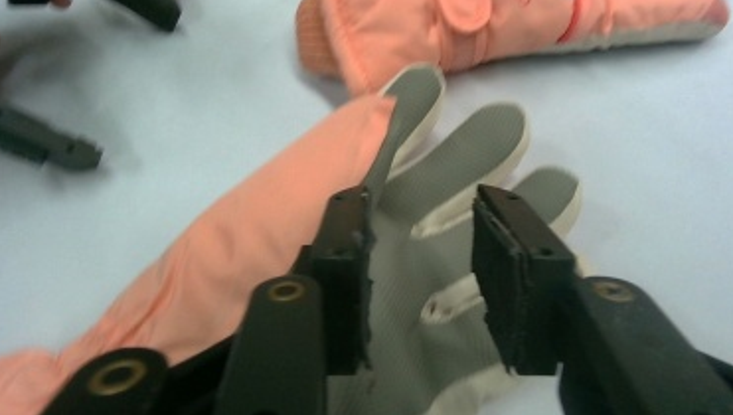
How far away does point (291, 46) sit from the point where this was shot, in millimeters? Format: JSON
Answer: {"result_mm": 232}
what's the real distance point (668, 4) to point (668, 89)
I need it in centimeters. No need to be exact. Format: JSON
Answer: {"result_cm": 4}
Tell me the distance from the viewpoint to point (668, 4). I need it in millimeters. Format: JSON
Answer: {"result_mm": 181}
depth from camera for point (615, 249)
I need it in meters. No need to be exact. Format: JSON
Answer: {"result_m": 0.16}
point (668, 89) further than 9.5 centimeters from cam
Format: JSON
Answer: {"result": true}
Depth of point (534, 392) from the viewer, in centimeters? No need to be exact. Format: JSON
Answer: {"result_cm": 14}
